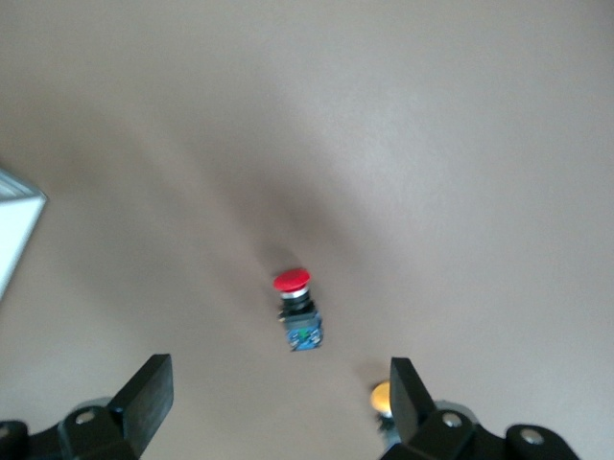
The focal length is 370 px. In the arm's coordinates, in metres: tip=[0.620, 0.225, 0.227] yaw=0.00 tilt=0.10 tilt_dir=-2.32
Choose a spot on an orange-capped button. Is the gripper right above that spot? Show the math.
Orange-capped button: at (381, 395)
Spot straight below the gripper: (312, 246)
Gap right in the image ≈ 0.075 m
Gap up in the image ≈ -0.162 m
Image right, in the arm's axes = (cos(yaw), sin(yaw)) = (cos(0.00), sin(0.00)) = (1.000, 0.000)
Image up, in the arm's axes = (-sin(yaw), cos(yaw)) = (0.000, 1.000)
Move = gap right · image right + gap up · image up = 0.075 · (1.000, 0.000) + (-0.162) · (0.000, 1.000) = (0.075, -0.162) m
New position = tip + move = (0.620, 0.225) + (0.075, -0.162) = (0.695, 0.063) m
Distance to move = √(0.075² + (-0.162)²) = 0.179 m
Lined up (within 0.02 m)? 0.179 ≥ 0.02, so no
